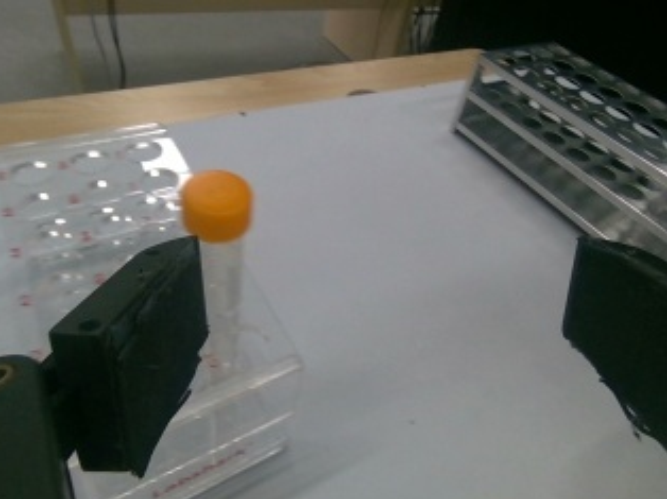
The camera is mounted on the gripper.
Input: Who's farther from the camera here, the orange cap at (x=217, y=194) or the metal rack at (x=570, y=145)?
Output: The metal rack.
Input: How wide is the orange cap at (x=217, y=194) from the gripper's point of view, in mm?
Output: Approximately 19 millimetres.
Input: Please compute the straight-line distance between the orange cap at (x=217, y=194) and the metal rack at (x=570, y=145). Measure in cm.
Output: Approximately 30.7 centimetres.
